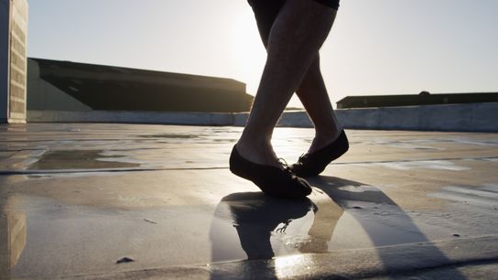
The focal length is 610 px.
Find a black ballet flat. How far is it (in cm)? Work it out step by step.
Pixel: (269, 177)
Opposite edges: (229, 160), (309, 193)
Size in the image = √((309 − 229)² + (193 − 160)²) = 87 px
Real size ≈ 20.0 cm
Depth = focal length × real size ÷ size in the image = 610 × 20.0 ÷ 87 = 140.2 cm
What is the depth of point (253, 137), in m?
1.458
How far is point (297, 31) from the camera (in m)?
1.426
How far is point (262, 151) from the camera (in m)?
1.443
